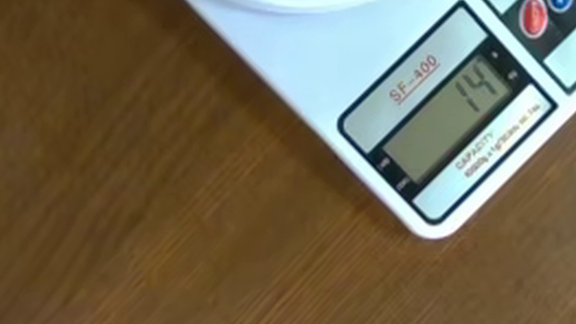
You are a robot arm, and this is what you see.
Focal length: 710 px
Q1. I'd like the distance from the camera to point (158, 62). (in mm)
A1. ~296 millimeters.

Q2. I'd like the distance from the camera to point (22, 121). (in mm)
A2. ~298 millimeters.

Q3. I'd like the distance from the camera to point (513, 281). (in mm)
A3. ~279 millimeters.

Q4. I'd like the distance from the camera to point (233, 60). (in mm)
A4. ~294 millimeters.

